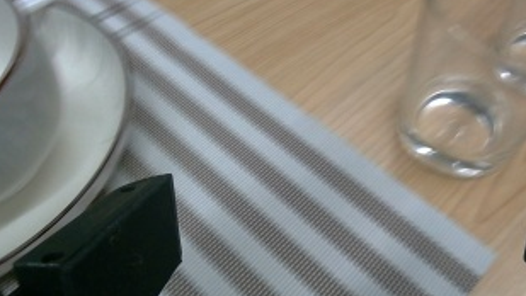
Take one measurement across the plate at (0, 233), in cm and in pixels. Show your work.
Real size ≈ 13.0 cm
Edges: (5, 272), (102, 33)
Size in pixels = √((102 − 5)² + (272 − 33)²) = 258 px
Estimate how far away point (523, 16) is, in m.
0.252
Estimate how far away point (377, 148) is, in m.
0.205
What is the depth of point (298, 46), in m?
0.244
